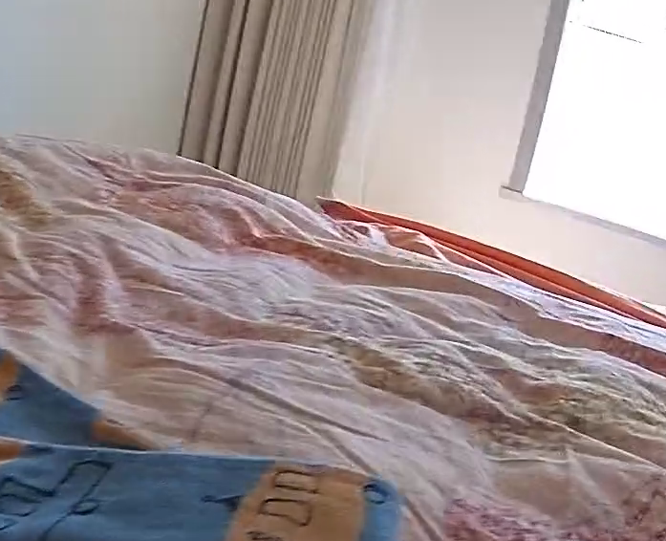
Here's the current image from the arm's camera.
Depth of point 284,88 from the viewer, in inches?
~107.4 in
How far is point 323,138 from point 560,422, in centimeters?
~236.9 cm
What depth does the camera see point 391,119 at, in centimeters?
~278.7 cm
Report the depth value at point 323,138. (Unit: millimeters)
~2707 mm
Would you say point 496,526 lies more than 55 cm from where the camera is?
No
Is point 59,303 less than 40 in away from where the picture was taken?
Yes
